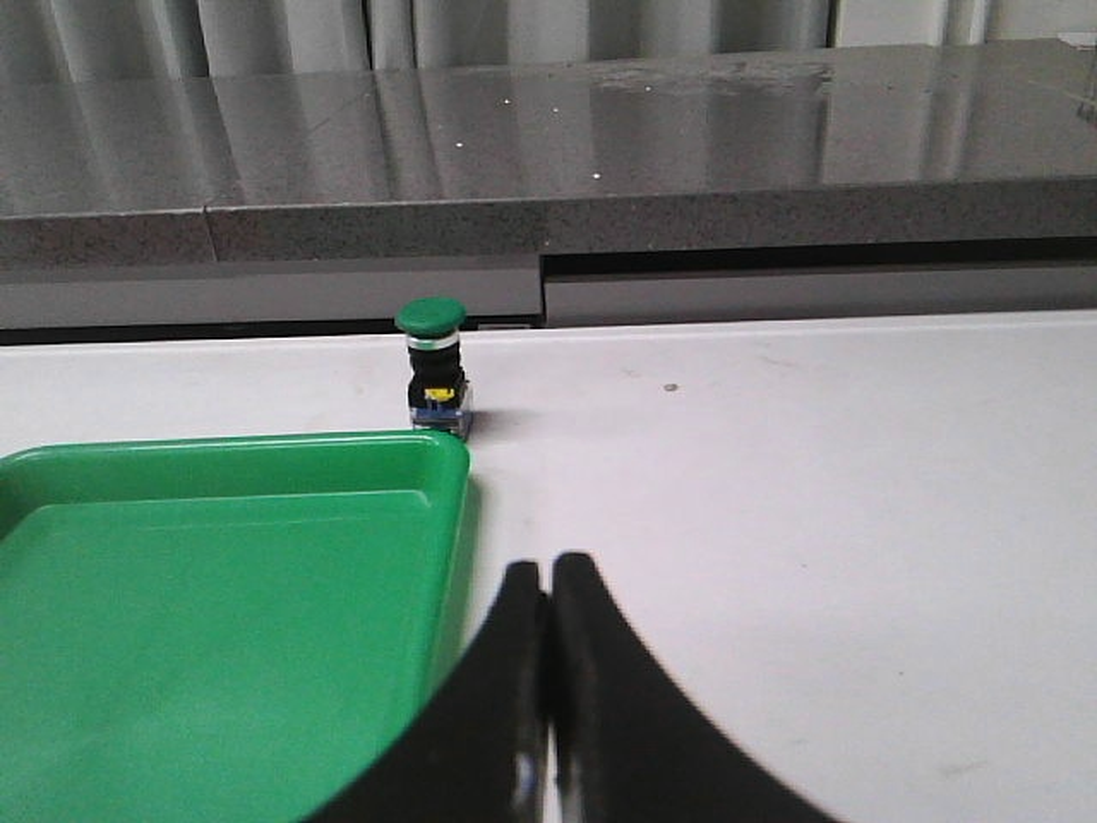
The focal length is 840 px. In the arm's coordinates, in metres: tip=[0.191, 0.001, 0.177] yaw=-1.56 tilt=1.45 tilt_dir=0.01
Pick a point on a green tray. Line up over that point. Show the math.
Green tray: at (208, 600)
Spot straight below the gripper: below the picture
Gap right in the picture ≈ -0.163 m
Gap up in the picture ≈ 0.203 m
Picture right, in the arm's axes = (cos(yaw), sin(yaw)) = (cos(-1.56), sin(-1.56)) = (0.011, -1.000)
Picture up, in the arm's axes = (-sin(yaw), cos(yaw)) = (1.000, 0.011)
Move = gap right × picture right + gap up × picture up = -0.163 × (0.011, -1.000) + 0.203 × (1.000, 0.011) = (0.201, 0.165) m
Target = tip + move = (0.191, 0.001) + (0.201, 0.165) = (0.392, 0.166) m
Distance to move = √(0.201² + 0.165²) = 0.260 m
Lined up before the move (within 0.02 m)? 0.260 ≥ 0.02, so no
